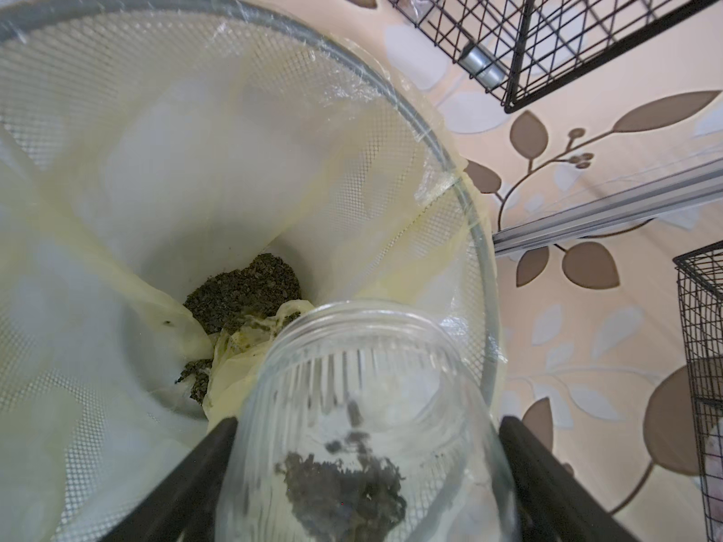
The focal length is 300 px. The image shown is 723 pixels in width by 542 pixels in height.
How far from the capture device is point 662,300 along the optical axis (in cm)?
36.0

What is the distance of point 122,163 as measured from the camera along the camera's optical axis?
0.177 meters

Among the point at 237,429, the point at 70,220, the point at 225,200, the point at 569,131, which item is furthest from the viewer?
the point at 569,131

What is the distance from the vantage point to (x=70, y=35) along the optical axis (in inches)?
4.75

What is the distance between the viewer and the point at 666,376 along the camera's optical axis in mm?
341

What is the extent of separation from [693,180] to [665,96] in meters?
0.127

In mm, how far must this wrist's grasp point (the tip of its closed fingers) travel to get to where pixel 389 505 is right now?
23

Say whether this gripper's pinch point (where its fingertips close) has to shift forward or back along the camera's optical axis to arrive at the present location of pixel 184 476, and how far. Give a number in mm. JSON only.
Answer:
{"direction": "back", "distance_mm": 18}

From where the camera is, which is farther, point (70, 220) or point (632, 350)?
point (632, 350)

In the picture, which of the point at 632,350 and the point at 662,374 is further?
the point at 632,350

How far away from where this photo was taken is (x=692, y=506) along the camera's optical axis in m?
0.300

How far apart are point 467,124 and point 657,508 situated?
457 mm

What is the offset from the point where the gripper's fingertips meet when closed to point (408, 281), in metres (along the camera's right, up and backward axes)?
(0.034, 0.042, -0.133)

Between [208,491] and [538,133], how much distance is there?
0.491m

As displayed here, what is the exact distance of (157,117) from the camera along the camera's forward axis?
0.566ft

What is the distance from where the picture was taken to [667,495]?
0.316 metres

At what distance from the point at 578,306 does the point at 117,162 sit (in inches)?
21.12

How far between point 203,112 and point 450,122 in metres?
0.312

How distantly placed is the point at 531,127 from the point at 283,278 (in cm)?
37.7

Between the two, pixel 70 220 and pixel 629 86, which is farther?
pixel 629 86

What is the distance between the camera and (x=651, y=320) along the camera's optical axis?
365 millimetres

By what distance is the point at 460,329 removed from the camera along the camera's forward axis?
198 mm

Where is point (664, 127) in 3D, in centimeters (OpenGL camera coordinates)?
(36.6, 16.2, -35.8)

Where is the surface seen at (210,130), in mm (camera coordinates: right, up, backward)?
(-99, 86, -199)

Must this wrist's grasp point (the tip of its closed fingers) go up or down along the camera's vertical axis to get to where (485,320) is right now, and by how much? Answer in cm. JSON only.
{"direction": "up", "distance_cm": 2.0}

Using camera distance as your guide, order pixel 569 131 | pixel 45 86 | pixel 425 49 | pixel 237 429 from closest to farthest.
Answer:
pixel 237 429, pixel 45 86, pixel 425 49, pixel 569 131

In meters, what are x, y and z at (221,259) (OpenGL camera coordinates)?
(-0.152, 0.012, -0.332)
